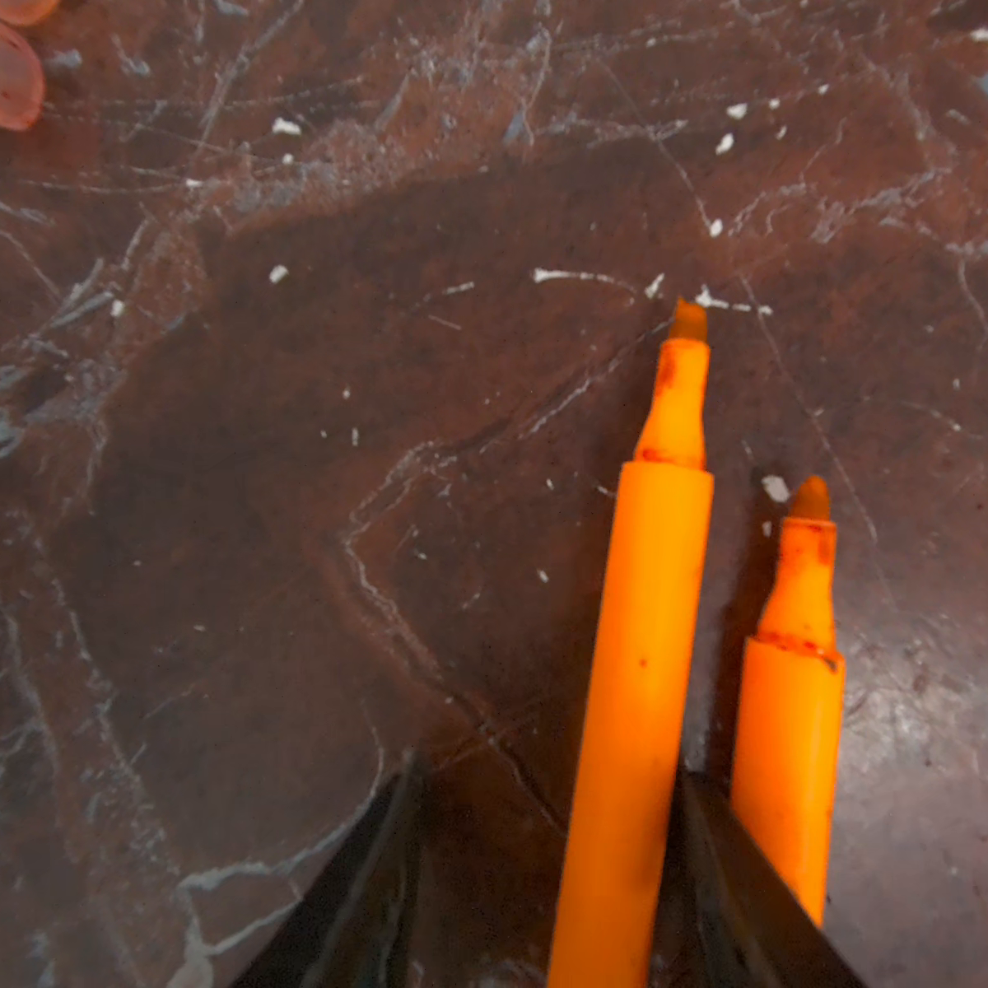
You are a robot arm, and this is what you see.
Query: How should the TCP move, along its own three axes, to reach the orange pen @ (663, 488)? Use centimeters. No need to be exact. Use signs: + is right and down and forward.
Result: [2, -5, 2]
